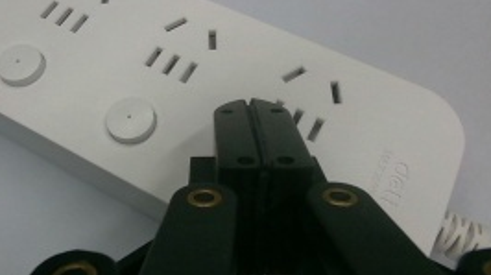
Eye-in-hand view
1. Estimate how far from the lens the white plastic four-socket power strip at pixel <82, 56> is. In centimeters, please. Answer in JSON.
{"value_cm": 13}
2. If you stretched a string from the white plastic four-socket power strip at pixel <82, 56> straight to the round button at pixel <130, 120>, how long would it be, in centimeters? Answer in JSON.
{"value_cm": 3}
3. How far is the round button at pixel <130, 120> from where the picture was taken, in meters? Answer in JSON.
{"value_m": 0.11}
